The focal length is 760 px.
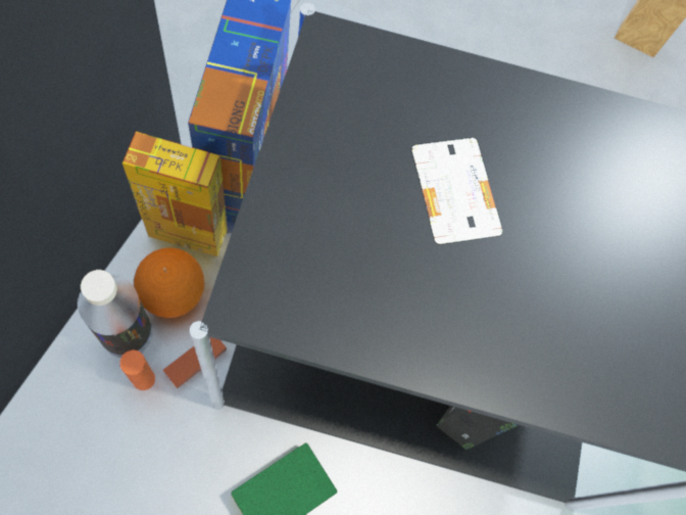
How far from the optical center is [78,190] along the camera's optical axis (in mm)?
1373

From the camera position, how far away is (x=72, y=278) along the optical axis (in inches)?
61.09

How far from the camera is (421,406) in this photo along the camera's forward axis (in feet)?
2.749

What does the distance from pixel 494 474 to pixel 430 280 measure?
338 millimetres

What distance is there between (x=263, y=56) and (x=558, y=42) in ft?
4.973

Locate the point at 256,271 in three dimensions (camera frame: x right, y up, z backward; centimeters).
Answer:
(-6.5, -1.0, -56.6)

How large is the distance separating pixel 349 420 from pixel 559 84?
0.406 metres

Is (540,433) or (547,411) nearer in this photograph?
(547,411)

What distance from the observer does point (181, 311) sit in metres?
0.815

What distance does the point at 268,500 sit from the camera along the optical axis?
0.759m

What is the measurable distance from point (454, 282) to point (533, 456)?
0.342m

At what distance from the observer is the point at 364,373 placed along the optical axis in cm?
54.7

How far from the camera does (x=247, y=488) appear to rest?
0.760 m

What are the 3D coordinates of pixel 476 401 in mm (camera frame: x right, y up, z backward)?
(95, -103, -549)

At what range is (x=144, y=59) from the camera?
1357 millimetres

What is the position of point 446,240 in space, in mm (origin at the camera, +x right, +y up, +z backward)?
(80, 13, -591)

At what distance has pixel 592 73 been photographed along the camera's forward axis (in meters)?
2.026

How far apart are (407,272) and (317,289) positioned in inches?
2.76

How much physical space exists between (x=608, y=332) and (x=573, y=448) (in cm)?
30.6
